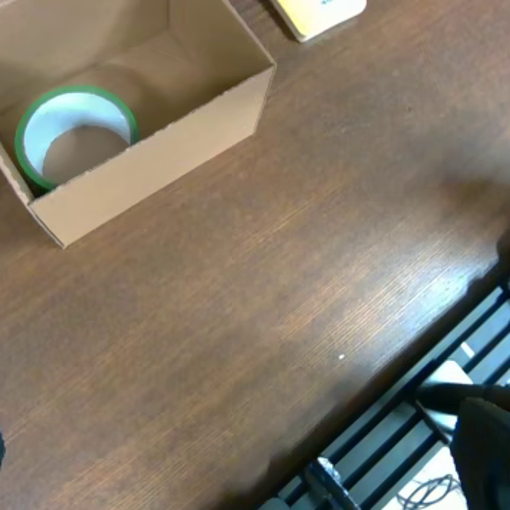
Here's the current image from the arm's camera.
fingertips to the box located at (169,52): 15.9 in
the green tape roll located at (75,106) L-R distance from jaws: 5.0 in left
forward reach from the gripper tips to the green tape roll located at (75,106): 12.4 in
